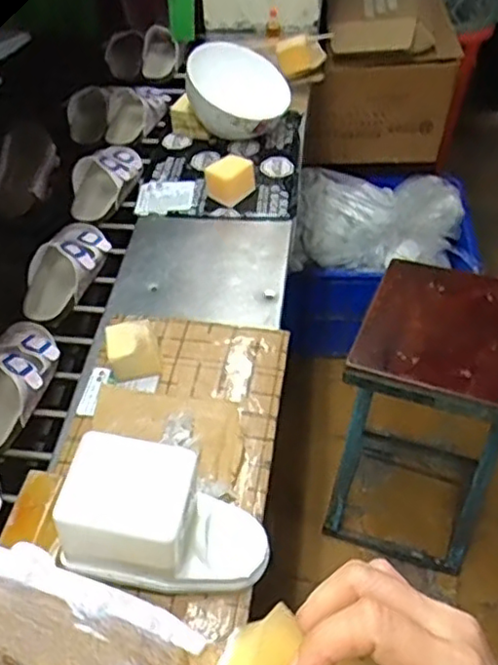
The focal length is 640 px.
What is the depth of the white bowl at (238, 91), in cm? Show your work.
Endpoints: (185, 91), (291, 91)
Actual size ≈ 17.4 cm
Apparent size = 291 - 185 = 106 px
Depth = focal length × actual size / apparent size = 640 × 17.4 / 106 = 105.1 cm
